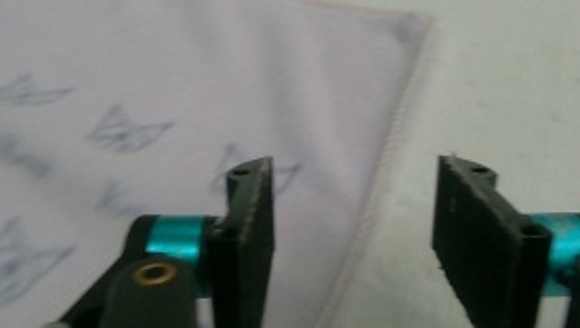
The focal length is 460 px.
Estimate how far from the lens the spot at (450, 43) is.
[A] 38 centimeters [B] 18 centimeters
B
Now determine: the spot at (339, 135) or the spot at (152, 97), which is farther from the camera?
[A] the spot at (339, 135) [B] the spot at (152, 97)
B
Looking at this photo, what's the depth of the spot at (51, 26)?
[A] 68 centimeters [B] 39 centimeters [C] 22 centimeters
C
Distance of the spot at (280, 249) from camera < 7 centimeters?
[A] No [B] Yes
A
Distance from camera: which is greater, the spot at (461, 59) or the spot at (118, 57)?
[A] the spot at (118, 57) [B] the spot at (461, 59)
A
